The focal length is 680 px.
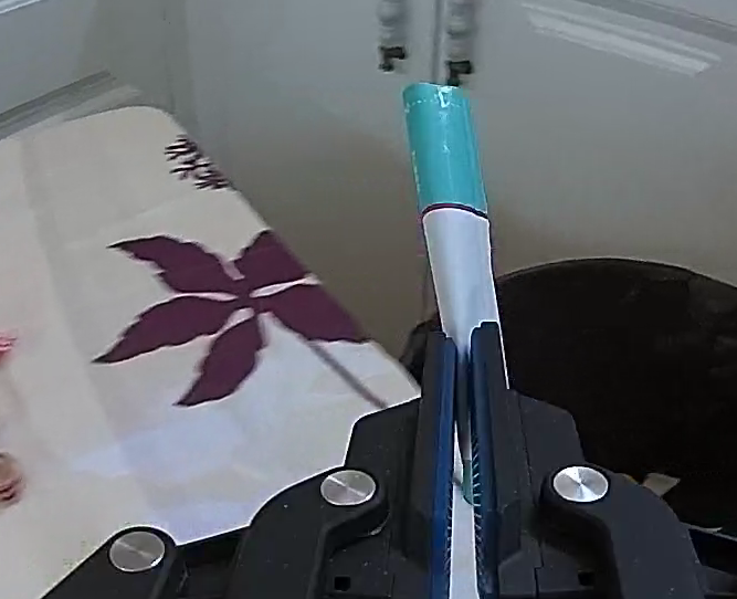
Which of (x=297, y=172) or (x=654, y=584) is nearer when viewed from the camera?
(x=654, y=584)

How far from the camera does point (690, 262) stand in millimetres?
553

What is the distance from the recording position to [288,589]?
6.9 cm

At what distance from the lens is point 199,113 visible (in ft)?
2.961

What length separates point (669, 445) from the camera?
1.477 feet

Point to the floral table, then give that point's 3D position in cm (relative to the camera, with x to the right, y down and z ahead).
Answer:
(32,217), at (-18.9, -3.8, 34.4)

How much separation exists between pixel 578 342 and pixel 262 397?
0.851ft

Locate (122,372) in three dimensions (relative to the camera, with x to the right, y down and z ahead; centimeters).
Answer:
(-10.0, 3.2, 26.3)

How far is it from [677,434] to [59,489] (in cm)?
39.8

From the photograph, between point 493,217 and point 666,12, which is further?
point 493,217

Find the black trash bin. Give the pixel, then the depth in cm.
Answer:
(684,382), 43.0 cm

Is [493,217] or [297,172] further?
[297,172]

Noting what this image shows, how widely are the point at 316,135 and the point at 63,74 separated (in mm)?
320

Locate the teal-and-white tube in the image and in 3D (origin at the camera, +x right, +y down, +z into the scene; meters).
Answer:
[452, 206], at (0.017, -0.019, 0.134)

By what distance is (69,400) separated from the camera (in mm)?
250

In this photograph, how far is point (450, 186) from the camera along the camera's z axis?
0.135 m

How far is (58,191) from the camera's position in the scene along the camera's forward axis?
36.5 cm

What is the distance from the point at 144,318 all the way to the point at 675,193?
1.445 ft

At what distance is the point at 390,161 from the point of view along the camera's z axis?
715mm

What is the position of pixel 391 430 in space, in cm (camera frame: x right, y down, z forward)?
(0.3, 2.0, 10.1)
